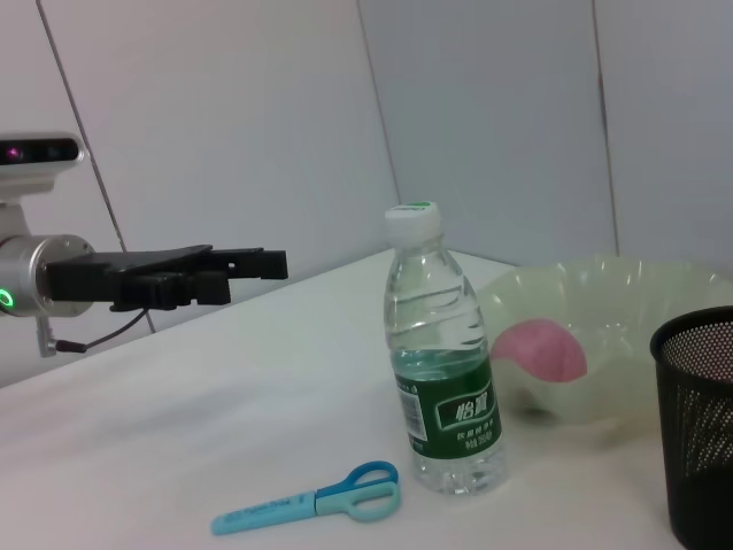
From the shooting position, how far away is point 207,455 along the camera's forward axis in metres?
0.540

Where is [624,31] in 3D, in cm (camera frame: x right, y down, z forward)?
(20.8, -19.6, 56.5)

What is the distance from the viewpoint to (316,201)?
93.4 cm

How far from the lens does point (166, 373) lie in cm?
71.9

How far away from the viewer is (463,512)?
1.342 ft

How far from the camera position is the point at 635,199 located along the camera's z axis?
1.995ft

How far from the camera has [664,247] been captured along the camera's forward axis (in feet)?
1.954

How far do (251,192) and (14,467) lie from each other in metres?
0.428

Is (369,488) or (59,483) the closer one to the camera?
(369,488)

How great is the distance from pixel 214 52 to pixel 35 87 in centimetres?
20.1

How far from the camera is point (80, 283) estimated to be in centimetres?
46.1

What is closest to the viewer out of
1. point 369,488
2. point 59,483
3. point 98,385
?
point 369,488

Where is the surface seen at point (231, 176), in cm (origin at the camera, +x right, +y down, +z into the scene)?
(-16.8, -12.3, 87.3)

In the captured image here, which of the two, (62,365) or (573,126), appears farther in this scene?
(62,365)

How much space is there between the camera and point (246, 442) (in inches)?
21.45

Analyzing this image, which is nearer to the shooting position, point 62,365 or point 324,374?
point 324,374

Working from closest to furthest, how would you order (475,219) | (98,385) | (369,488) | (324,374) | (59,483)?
(369,488)
(59,483)
(324,374)
(98,385)
(475,219)

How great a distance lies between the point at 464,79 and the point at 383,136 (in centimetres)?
21.2

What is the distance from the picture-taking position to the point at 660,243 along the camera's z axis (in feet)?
1.969

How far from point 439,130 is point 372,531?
54.6 centimetres

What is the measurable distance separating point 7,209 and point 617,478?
43.4cm

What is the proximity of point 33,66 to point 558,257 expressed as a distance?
0.589 meters

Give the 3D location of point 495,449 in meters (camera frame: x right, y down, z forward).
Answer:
(0.078, 0.105, 0.420)
